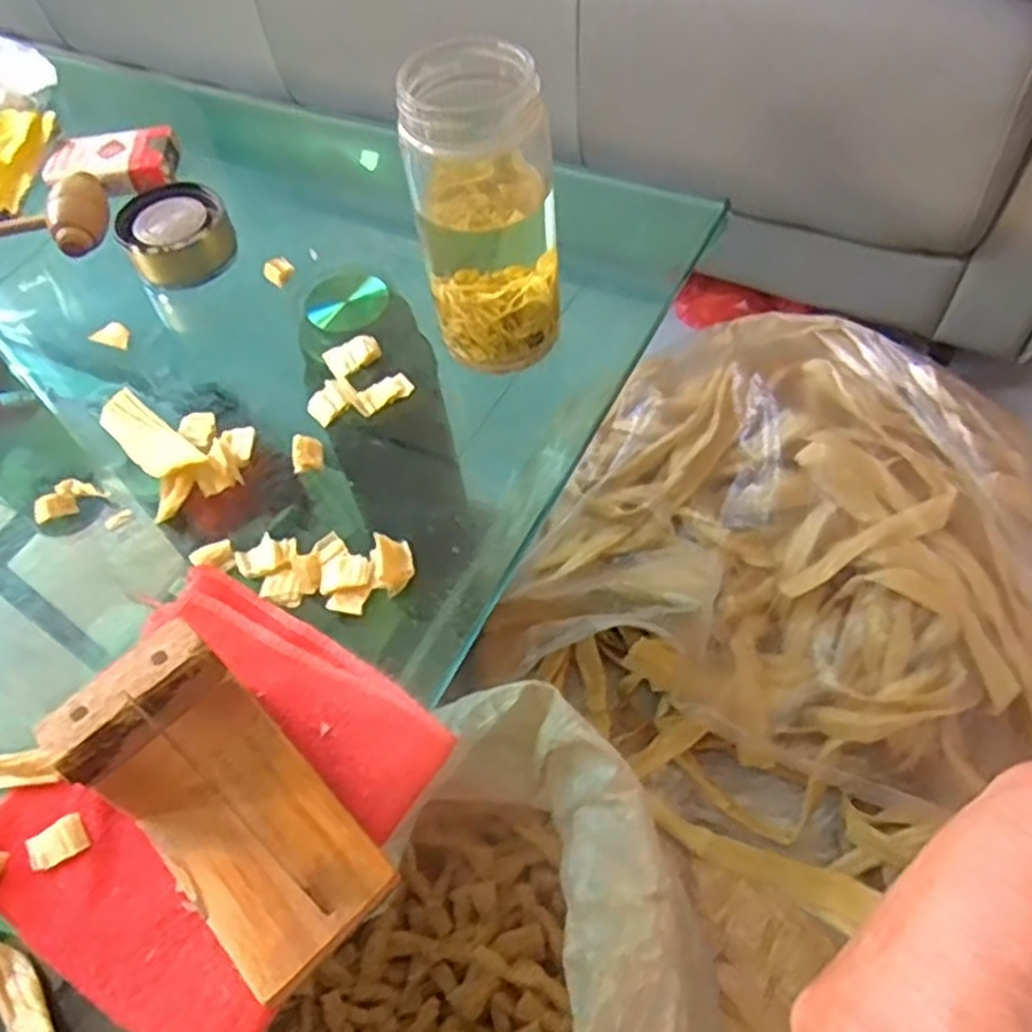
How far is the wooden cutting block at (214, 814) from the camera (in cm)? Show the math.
Endpoints: (100, 672), (336, 946)
Real size ≈ 12.8 cm
Size in the image = √((336 − 100)² + (946 − 672)²) = 362 px
Focal length ≈ 830 px
Distance = focal length × real size ÷ size in the image = 830 × 12.8 ÷ 362 = 29.3 cm
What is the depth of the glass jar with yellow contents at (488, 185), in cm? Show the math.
Endpoints: (463, 39), (501, 373)
Real size ≈ 16.7 cm
Size in the image = √((501 − 463)² + (373 − 39)²) = 336 px
Distance = focal length × real size ÷ size in the image = 830 × 16.7 ÷ 336 = 41.3 cm
